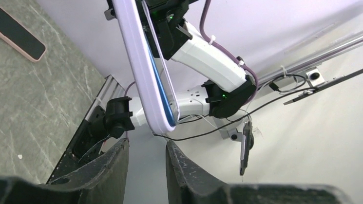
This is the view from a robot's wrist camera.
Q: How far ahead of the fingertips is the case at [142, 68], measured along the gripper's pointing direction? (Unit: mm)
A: To be level with the case at [142, 68], the gripper must still advance 30 millimetres.
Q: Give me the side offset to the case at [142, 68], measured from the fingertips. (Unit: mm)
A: Seen from the wrist camera, the case at [142, 68] is offset from the fingertips by 3 millimetres left.
